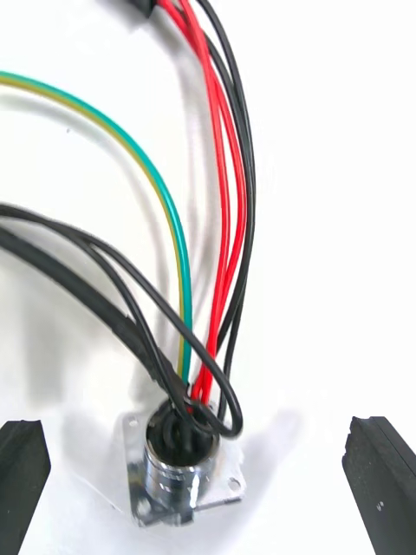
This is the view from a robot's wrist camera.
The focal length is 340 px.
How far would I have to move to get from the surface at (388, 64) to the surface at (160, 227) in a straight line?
8.4 centimeters
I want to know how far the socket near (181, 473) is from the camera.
8.9 centimeters
